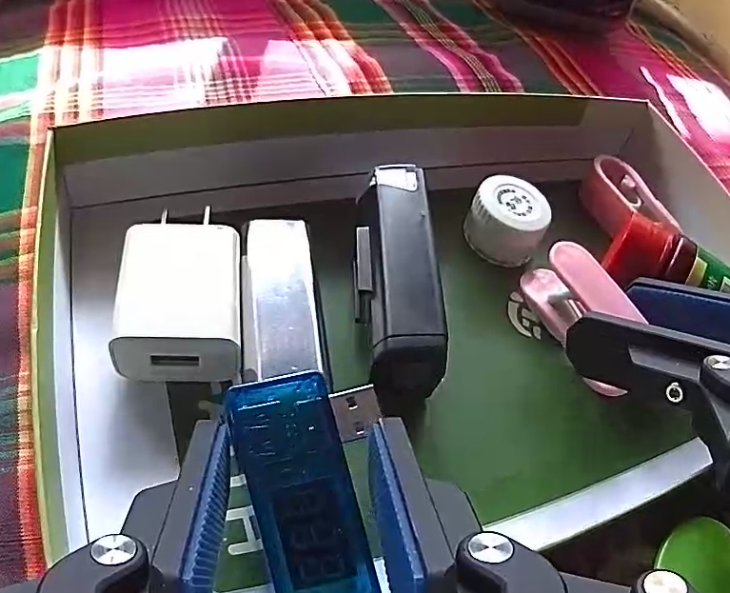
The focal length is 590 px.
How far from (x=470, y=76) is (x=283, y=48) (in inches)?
3.74

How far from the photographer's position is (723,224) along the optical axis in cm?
20.6

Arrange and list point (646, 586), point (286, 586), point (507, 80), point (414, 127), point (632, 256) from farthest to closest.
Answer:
1. point (507, 80)
2. point (414, 127)
3. point (632, 256)
4. point (286, 586)
5. point (646, 586)

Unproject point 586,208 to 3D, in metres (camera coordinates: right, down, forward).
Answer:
(0.092, -0.035, 0.228)

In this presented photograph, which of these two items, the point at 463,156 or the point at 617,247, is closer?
the point at 617,247

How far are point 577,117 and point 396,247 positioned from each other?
0.121 m

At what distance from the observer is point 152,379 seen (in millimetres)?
146

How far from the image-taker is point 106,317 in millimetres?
156

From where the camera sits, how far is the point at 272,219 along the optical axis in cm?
17.8

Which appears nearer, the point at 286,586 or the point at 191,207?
the point at 286,586

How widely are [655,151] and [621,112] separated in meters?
0.023

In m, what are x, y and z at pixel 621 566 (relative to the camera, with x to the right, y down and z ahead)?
(0.073, 0.074, 0.140)

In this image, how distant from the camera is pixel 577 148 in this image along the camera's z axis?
0.780 ft

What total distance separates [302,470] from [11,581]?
0.249 feet

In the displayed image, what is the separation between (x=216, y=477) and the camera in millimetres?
101

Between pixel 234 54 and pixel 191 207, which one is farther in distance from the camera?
pixel 234 54

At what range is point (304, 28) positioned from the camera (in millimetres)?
289

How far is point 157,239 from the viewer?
152 mm

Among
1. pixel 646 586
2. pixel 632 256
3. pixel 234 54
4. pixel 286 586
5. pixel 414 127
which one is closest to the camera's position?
pixel 646 586

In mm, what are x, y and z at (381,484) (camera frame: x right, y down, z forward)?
(4, 35, 106)

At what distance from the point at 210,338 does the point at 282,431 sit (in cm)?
3.1

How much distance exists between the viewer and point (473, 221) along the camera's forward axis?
195 mm

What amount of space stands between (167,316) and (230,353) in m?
0.018
